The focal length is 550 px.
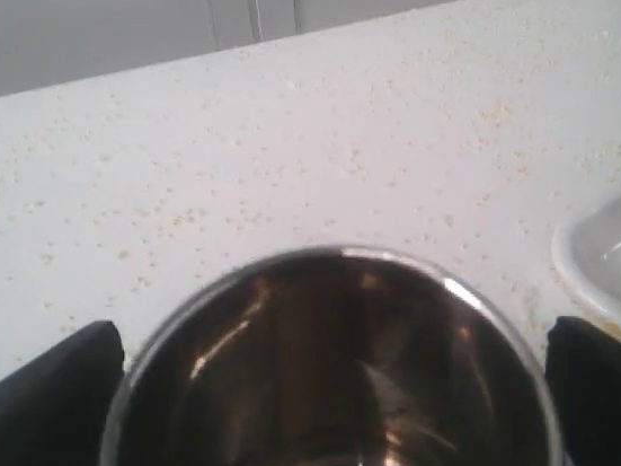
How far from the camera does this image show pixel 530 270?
0.671ft

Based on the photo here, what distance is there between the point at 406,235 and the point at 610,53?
20.0cm

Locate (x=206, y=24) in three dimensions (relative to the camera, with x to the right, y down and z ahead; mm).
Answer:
(-141, -283, 751)

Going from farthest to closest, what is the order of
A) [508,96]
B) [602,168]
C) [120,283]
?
[508,96] > [602,168] > [120,283]

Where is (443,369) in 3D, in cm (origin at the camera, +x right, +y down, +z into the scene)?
(2.6, 2.6, 10.8)

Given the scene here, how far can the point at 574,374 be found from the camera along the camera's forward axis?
10.6 centimetres

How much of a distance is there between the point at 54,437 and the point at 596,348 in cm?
9.3

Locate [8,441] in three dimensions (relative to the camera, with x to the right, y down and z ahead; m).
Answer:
(-0.042, 0.029, 0.081)

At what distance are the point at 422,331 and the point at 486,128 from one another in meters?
0.194

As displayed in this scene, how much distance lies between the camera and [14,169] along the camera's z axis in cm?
27.6

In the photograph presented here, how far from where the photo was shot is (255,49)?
362 millimetres

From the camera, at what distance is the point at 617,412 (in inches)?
3.64

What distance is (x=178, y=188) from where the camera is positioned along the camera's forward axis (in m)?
0.256

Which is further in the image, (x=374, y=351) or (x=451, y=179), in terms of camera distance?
(x=451, y=179)

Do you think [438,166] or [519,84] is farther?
[519,84]

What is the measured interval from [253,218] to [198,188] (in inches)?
1.37

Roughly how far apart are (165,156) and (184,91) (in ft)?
0.214

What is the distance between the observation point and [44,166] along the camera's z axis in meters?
0.276

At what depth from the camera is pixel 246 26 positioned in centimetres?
77.7

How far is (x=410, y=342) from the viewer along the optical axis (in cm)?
11.0

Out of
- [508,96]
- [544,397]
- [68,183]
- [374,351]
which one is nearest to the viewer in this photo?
[544,397]

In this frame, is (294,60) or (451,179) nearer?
(451,179)

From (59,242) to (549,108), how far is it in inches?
9.55
